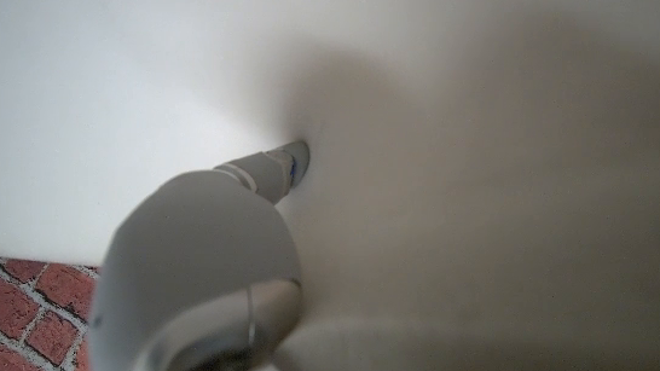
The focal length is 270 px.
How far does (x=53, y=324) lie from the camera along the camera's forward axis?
40.2 centimetres

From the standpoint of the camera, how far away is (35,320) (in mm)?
403

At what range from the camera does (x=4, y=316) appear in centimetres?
40.4

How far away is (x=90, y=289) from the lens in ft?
1.41

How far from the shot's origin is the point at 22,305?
41.3cm
